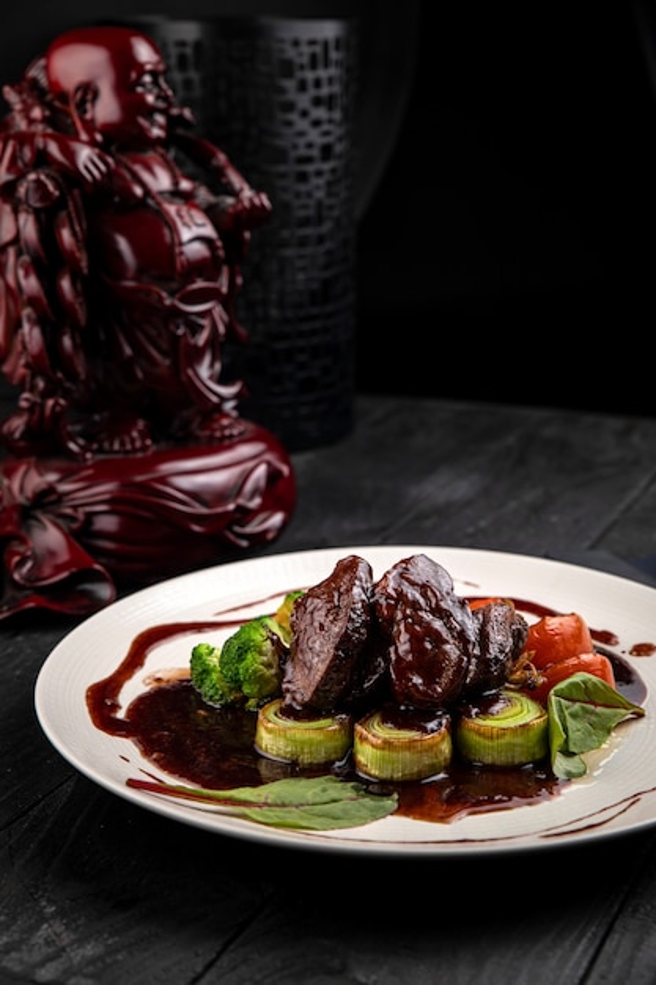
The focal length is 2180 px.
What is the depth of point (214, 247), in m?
1.090
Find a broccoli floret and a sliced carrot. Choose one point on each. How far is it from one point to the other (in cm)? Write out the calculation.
Broccoli floret: pixel (255, 660), depth: about 86.9 cm
Sliced carrot: pixel (570, 669), depth: about 87.8 cm
Offset across the image: about 12.6 cm
Depth offset = 87.8 - 86.9 = 0.9 cm
Straight-line distance = sqrt(offset across the image^2 + depth offset^2) = sqrt(12.6^2 + 0.9^2) = 12.6 cm
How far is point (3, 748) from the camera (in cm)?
90.3
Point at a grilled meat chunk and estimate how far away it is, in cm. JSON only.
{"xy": [331, 641], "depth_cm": 83.4}
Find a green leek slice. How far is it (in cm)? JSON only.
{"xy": [302, 737], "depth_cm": 82.9}
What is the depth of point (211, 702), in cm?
89.0
